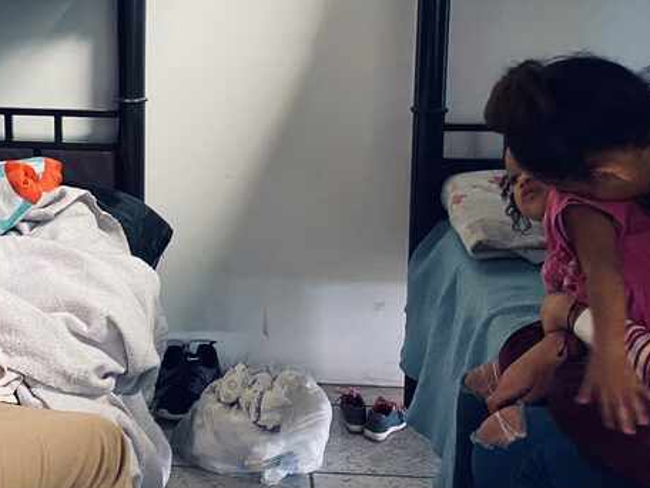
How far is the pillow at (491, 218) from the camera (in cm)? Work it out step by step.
Opposite edges: (467, 172), (533, 263)
True size parallel to the image plane: about 24.5 cm
Apparent size = sqrt((533 - 467)^2 + (263 - 172)^2) = 112 px
Focal length: about 970 px
Distance = focal length * true size / apparent size = 970 * 24.5 / 112 = 212.2 cm
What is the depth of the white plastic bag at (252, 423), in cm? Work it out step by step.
Opposite edges: (174, 430), (331, 429)
True size parallel to the image plane: about 35.5 cm
Apparent size = sqrt((331 - 174)^2 + (430 - 429)^2) = 157 px
Distance = focal length * true size / apparent size = 970 * 35.5 / 157 = 219.3 cm
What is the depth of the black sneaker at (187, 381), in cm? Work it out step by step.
Opposite edges: (173, 343), (173, 423)
True size parallel to the image plane: about 20.4 cm
Apparent size = 423 - 343 = 80 px
Distance = focal length * true size / apparent size = 970 * 20.4 / 80 = 247.3 cm
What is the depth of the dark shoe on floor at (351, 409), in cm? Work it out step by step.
Opposite edges: (353, 389), (353, 434)
True size parallel to the image plane: about 11.1 cm
Apparent size = 434 - 389 = 45 px
Distance = focal length * true size / apparent size = 970 * 11.1 / 45 = 239.3 cm
